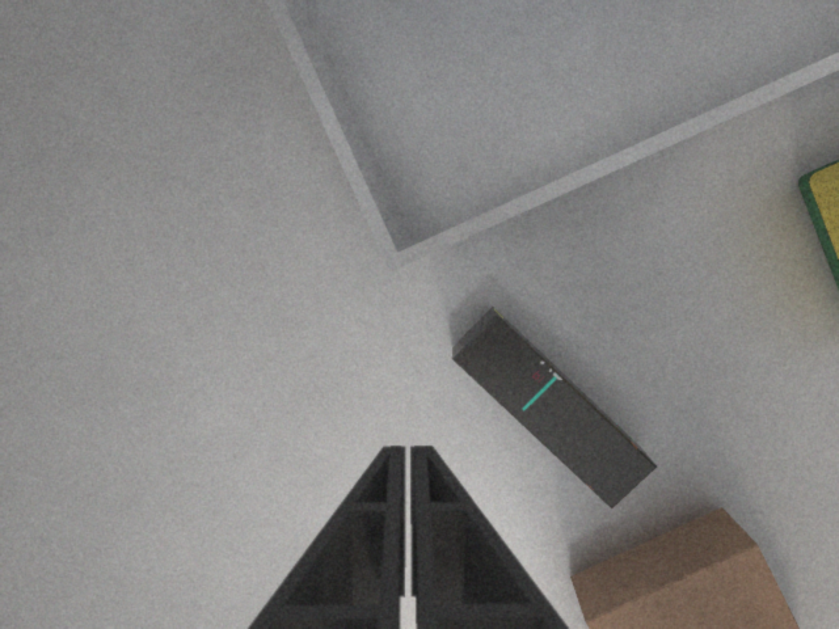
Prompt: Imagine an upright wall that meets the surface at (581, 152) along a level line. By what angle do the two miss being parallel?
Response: 90°

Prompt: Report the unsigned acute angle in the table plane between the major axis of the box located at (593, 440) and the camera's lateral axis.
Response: 43°

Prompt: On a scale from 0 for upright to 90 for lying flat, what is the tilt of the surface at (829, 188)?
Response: 0°

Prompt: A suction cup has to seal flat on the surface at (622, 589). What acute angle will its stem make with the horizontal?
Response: 0°

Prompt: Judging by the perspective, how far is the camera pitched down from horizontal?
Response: 81°

